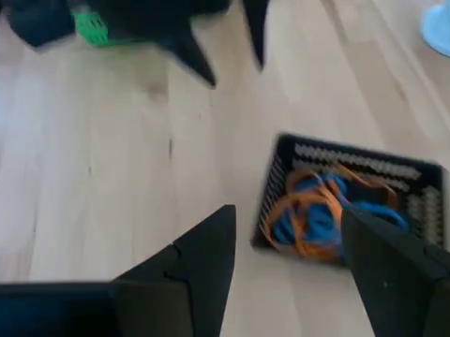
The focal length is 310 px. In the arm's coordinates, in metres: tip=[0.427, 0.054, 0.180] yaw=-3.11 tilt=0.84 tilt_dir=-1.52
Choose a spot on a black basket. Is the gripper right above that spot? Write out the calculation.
Black basket: pixel (413, 177)
Spot straight below the gripper: (279, 284)
Error right in the picture: about 0.124 m
Error up in the picture: about 0.088 m
Picture right, in the arm's axes = (cos(yaw), sin(yaw)) = (cos(-3.11), sin(-3.11)) = (-1.000, -0.032)
Picture up, in the arm's axes = (-sin(yaw), cos(yaw)) = (0.032, -1.000)
Move = error right * picture right + error up * picture up = 0.124 * (-1.000, -0.032) + 0.088 * (0.032, -1.000) = (-0.121, -0.092) m
New position = tip + move = (0.427, 0.054) + (-0.121, -0.092) = (0.306, -0.038) m
Distance to move = sqrt((-0.121)^2 + (-0.092)^2) = 0.152 m
Lined up (within 0.02 m)? 0.152 >= 0.02, so no
